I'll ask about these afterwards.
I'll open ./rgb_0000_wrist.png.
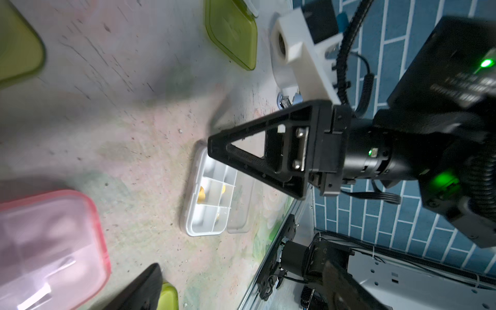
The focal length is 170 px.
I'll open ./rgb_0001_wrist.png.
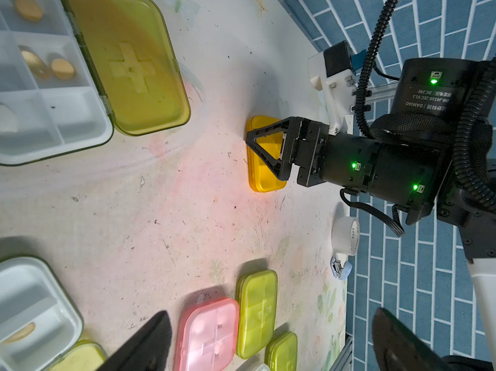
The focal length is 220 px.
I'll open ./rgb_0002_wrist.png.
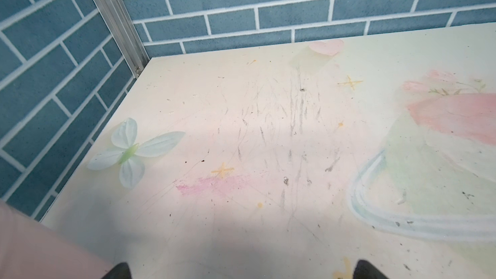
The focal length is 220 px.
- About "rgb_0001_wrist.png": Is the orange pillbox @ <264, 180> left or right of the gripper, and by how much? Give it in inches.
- left 0.3 in
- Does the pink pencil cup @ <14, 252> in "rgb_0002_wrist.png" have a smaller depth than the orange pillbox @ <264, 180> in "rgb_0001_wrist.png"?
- yes
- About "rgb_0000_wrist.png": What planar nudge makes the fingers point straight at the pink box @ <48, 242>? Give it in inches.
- left 4.3 in and up 0.4 in
